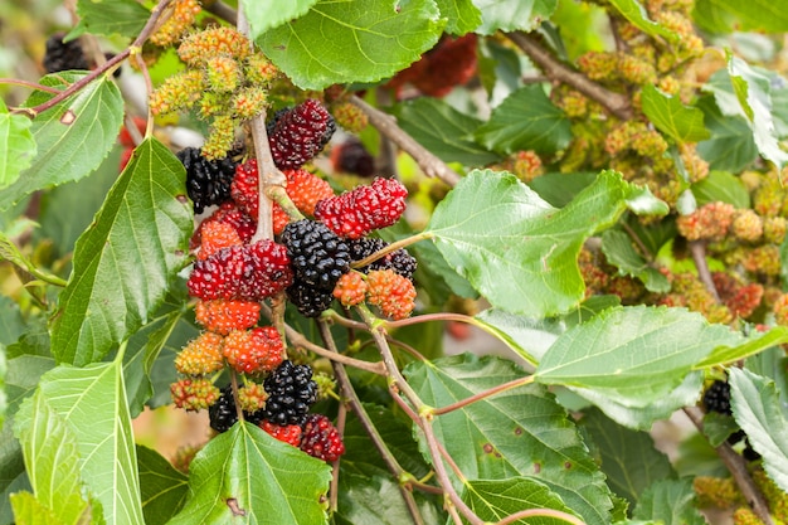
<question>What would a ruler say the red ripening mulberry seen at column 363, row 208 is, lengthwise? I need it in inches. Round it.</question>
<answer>~1 inch</answer>
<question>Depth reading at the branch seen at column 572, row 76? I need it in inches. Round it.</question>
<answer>~18 inches</answer>
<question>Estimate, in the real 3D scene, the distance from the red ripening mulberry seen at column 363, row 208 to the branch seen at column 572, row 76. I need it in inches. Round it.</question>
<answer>~6 inches</answer>
